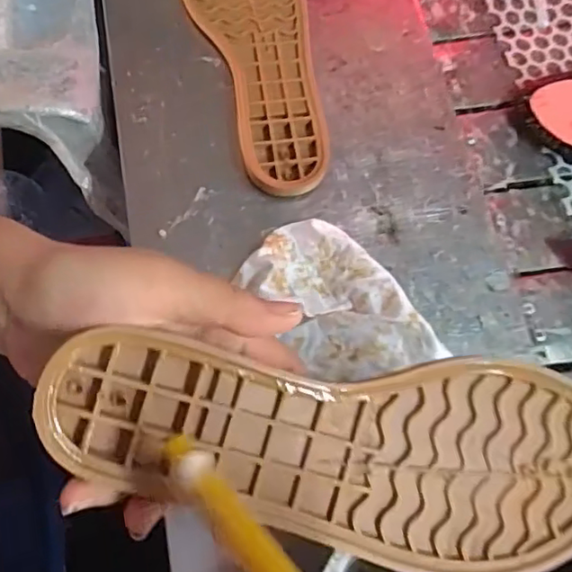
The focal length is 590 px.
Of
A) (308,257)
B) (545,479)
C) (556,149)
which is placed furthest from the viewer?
(556,149)

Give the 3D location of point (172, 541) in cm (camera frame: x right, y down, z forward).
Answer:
(-6.6, 14.2, 32.9)

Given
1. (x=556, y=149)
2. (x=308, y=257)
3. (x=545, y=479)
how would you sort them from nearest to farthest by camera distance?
1. (x=545, y=479)
2. (x=308, y=257)
3. (x=556, y=149)

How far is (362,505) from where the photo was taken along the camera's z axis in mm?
238

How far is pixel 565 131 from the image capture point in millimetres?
457

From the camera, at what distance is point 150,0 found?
0.427 meters

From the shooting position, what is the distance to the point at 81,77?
0.394 metres

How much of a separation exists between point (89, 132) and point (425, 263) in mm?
249

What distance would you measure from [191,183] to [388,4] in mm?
213

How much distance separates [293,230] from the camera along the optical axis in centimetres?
38.6

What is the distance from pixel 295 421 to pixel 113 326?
79 mm

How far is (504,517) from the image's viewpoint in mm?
260

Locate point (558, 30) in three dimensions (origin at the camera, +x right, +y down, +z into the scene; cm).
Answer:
(21.2, -20.5, 49.2)

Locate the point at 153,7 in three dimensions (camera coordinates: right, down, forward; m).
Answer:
(-0.103, -0.213, 0.426)

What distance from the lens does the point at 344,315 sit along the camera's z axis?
36.0 cm

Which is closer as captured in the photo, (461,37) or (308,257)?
(308,257)

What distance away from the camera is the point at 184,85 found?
1.338 ft

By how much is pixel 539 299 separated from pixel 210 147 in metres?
0.244

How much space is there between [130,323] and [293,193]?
0.209 m

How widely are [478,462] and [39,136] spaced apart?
333 mm

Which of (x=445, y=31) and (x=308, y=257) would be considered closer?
(x=308, y=257)

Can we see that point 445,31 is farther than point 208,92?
Yes

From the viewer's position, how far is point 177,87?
0.407m
